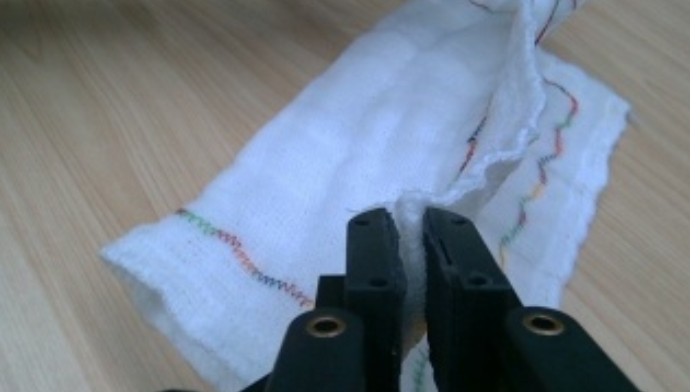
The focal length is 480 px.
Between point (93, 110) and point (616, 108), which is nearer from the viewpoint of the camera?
point (93, 110)

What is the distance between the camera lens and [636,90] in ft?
0.943

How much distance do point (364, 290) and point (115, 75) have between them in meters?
0.214

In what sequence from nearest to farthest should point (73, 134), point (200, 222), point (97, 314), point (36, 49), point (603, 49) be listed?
point (97, 314) < point (200, 222) < point (73, 134) < point (36, 49) < point (603, 49)

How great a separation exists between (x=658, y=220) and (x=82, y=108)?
279mm

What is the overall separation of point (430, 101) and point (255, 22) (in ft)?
0.372

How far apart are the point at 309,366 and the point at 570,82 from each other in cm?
27.5

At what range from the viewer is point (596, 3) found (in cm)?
34.5

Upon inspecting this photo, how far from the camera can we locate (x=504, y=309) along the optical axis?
0.073 meters

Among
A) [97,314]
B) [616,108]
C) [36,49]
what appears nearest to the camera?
[97,314]

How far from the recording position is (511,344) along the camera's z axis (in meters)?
0.064

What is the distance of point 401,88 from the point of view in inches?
9.86

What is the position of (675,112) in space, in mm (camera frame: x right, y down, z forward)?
(200, -50, 278)

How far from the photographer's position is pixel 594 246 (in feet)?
0.692

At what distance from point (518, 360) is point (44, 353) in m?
0.159

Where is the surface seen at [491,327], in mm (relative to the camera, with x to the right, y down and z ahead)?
(23, 21, 74)

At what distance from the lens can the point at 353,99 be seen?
242 mm

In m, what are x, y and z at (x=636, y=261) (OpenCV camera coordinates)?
(0.133, 0.030, 0.209)

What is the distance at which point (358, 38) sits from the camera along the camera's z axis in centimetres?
28.0

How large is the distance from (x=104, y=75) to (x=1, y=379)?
146 millimetres

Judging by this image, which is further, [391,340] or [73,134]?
[73,134]

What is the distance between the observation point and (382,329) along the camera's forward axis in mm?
75

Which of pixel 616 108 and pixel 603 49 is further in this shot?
pixel 603 49
